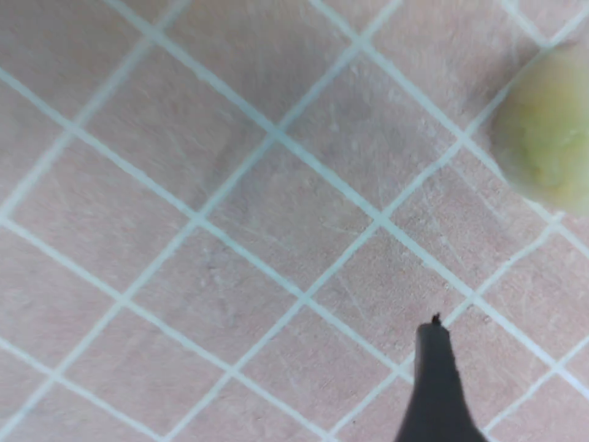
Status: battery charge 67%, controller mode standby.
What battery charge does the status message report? 67%
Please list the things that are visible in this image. Gridded surface, rounded yellowish-green object, dark gripper finger
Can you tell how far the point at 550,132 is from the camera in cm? 16.7
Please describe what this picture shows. The picture shows a pinkish-brown surface with a pale blue grid of lines, a rounded yellowish-green object partly in view at the right, and a dark, pointed gripper finger at the bottom.
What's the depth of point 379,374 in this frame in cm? 20.8
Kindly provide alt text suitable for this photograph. A rounded pale green object and a dark gripper tip over a surface patterned with grid lines.
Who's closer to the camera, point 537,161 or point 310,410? point 537,161
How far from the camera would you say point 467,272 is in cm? 19.8
